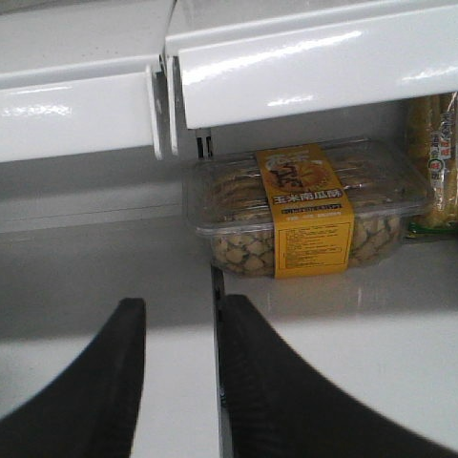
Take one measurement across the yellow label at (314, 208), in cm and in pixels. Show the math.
Physical size ~ 7.4 cm
Endpoints: (272, 215), (350, 203)
Apparent size = sqrt((350 - 272)**2 + (215 - 203)**2) = 79 px
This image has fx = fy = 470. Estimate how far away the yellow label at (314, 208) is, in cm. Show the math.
Depth = focal length * physical size / apparent size = 470 * 7.4 / 79 = 44.0 cm
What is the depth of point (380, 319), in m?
0.444
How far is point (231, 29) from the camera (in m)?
0.173
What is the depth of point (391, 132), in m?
0.557
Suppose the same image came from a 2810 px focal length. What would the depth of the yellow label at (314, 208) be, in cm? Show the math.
Depth = focal length * physical size / apparent size = 2810 * 7.4 / 79 = 263.2 cm
